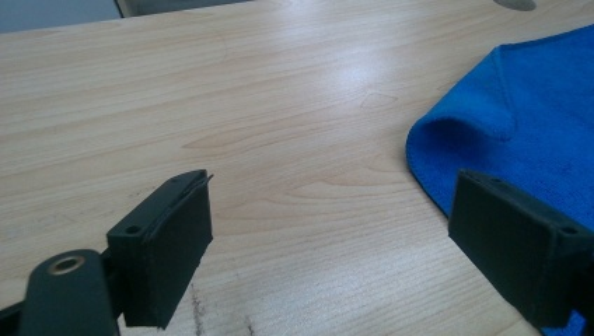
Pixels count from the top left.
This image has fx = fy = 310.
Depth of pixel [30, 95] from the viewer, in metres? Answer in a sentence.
Measured from the camera, pixel [30, 95] is 0.213 metres away.

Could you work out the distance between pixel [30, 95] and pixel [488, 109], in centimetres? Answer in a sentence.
The straight-line distance between pixel [30, 95] and pixel [488, 109] is 31.1 centimetres.

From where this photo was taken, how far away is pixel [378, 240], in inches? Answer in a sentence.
Seen from the camera, pixel [378, 240] lies at a depth of 6.2 inches.

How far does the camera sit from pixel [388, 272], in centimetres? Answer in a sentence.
In camera coordinates, pixel [388, 272] has a depth of 14.8 centimetres.

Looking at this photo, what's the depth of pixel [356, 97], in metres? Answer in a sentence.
Seen from the camera, pixel [356, 97] lies at a depth of 0.228 metres.

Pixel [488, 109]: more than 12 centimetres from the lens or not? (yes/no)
yes

